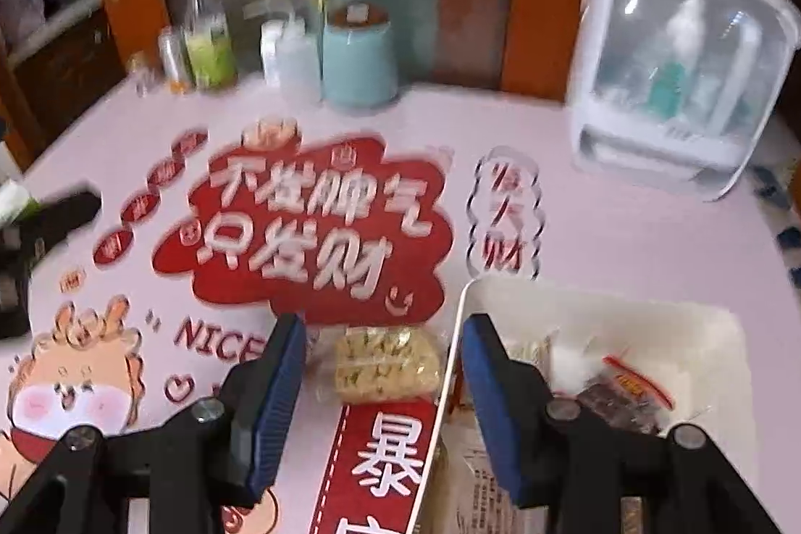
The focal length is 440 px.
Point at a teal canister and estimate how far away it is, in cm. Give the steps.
Location: (359, 61)
Endpoints: (323, 57), (395, 55)
Apparent size = √((395 - 323)² + (57 - 55)²) = 72 px
Physical size ≈ 10.1 cm
Depth = focal length × physical size / apparent size = 440 × 10.1 / 72 = 61.7 cm
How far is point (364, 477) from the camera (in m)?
0.298
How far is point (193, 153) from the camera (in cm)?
58.7
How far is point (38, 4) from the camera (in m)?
1.073
